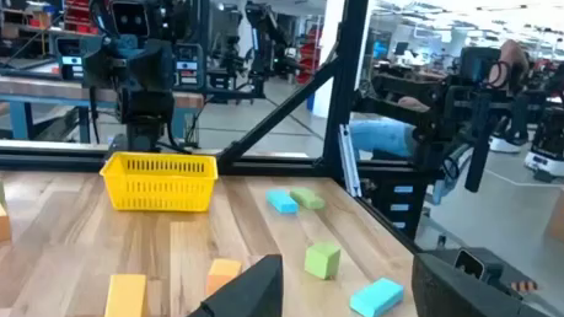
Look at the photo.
**Which way would a fan aimed from the orange block near (x=225, y=268) at the light green block near (x=321, y=264) push the air, left or right as seen by the camera?**
right

**Suppose this picture is shown in an ordinary, unmirrored preview. Does the small teal cube near (x=379, y=297) appear on the left or right side of the orange block near (x=225, y=268)?**
right

**Should a rope on the small teal cube near (x=379, y=297) be pulled leftwards to centre it in the frame?**
yes

